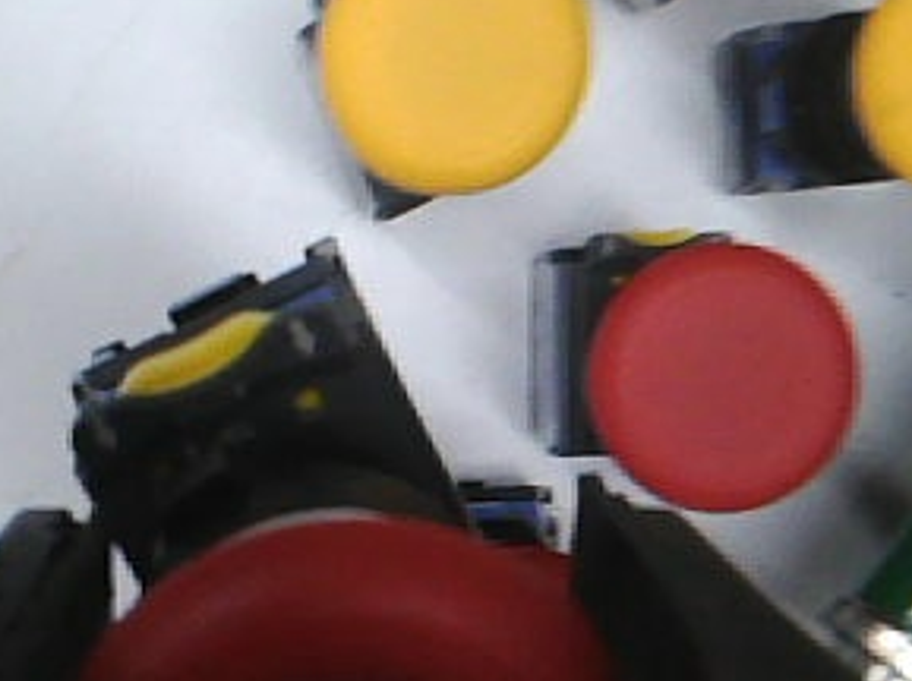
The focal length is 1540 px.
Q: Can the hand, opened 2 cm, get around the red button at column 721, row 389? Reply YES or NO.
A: NO
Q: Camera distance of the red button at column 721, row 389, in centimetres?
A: 21.6 cm
